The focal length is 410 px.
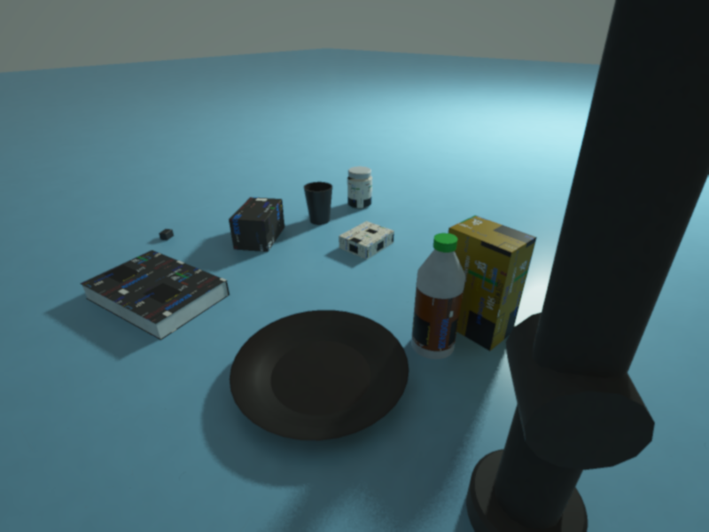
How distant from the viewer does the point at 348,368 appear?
0.58 metres

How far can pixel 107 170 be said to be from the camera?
1328mm

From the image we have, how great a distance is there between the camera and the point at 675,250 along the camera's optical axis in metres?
0.23

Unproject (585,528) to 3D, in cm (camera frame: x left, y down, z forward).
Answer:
(-20.5, 23.3, 36.9)

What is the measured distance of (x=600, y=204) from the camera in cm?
22.2

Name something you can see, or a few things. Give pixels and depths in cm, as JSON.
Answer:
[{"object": "book", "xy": [156, 293], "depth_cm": 68.5}, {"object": "plate", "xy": [319, 375], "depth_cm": 56.5}, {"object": "box", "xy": [257, 224], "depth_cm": 83.7}]

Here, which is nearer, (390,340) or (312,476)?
(312,476)

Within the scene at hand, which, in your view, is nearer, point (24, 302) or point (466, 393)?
point (466, 393)

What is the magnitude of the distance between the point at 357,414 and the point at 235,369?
17.4 centimetres

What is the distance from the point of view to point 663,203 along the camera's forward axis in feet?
0.68

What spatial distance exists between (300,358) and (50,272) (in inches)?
22.24

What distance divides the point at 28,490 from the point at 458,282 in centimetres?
53.1

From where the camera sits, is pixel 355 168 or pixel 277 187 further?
pixel 277 187

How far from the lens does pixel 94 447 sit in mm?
476

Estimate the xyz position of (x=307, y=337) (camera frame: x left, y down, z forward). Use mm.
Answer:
(72, 108, 627)

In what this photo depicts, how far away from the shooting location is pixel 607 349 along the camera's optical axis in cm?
25.8

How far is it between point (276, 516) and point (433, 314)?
297mm

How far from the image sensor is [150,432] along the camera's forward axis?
0.49 meters
